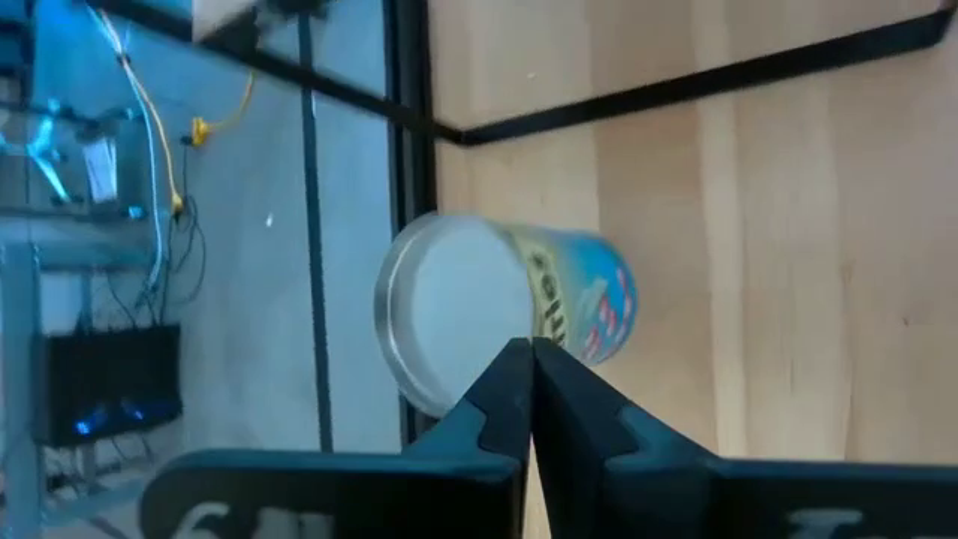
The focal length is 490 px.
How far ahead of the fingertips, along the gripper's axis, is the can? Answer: approx. 5.2 cm
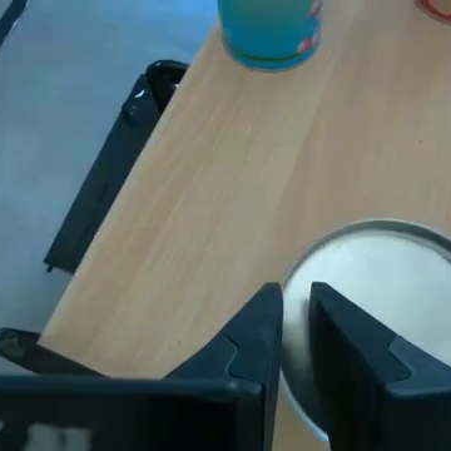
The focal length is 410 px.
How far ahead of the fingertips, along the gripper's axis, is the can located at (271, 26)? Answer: approx. 16.1 cm
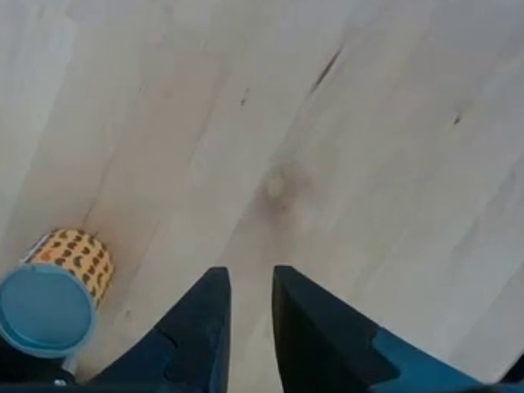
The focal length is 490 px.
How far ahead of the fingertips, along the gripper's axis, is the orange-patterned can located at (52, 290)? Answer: approx. 15.8 cm
